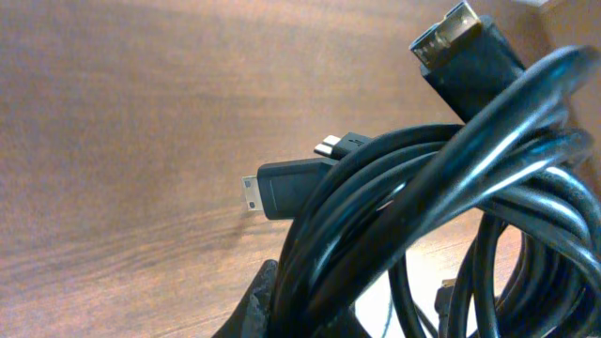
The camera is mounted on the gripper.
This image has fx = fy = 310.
Operator: What's the depth to the spot at pixel (228, 298) in inches? No need to be exact.
Robot: I'd say 12 inches.
Operator: Which one is more in the foreground, the spot at pixel (78, 60) or the spot at pixel (536, 88)?
Robot: The nearer one is the spot at pixel (536, 88).
Operator: Tell me the distance between the camera and the spot at pixel (234, 206). [inches] No need to be exact.
Robot: I'd estimate 13 inches.
Operator: distance from camera to the spot at pixel (341, 241) in inches? No need to be exact.
Robot: Depth: 3 inches.
Operator: The spot at pixel (78, 60) and the spot at pixel (536, 88): distance in inches? No need to be exact.
Robot: 14 inches
